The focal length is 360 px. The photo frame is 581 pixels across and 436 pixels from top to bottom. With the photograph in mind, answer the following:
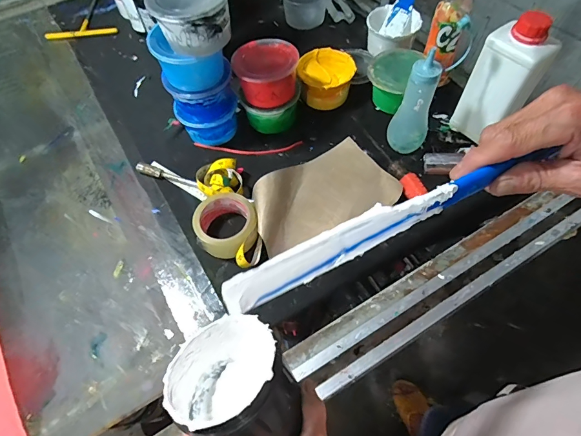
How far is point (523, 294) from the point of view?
1337mm

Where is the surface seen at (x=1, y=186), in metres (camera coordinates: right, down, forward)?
(-0.544, -0.060, 0.684)

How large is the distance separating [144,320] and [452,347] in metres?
1.13

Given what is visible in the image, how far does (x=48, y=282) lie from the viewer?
578mm

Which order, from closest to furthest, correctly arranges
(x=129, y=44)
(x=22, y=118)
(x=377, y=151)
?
(x=377, y=151) → (x=22, y=118) → (x=129, y=44)

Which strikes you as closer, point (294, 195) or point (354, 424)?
point (294, 195)

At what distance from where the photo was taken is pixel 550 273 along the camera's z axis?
135.0cm

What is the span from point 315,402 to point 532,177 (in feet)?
0.85

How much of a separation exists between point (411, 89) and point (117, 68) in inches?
26.29

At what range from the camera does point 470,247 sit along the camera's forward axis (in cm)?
57.5

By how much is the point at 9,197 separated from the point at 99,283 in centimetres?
27.8

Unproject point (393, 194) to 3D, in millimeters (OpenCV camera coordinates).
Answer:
(174, -40, 616)

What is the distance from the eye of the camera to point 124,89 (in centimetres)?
80.3

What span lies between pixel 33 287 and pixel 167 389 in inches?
15.97

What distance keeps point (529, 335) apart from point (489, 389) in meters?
0.26

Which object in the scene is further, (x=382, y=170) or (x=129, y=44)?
(x=129, y=44)

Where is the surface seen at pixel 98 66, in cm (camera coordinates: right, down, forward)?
(-44.9, -35.6, 85.0)

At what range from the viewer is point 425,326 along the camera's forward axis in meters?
0.49

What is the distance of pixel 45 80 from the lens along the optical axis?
85.1 centimetres

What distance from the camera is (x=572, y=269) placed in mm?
1349

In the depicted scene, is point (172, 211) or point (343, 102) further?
point (343, 102)

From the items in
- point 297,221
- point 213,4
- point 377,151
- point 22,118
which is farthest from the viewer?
point 22,118

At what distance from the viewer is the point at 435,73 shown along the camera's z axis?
1.782ft
